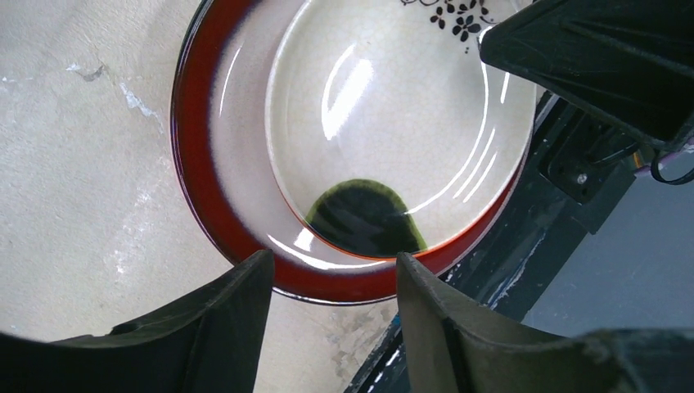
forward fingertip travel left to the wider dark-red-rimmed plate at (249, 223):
1.3 inches
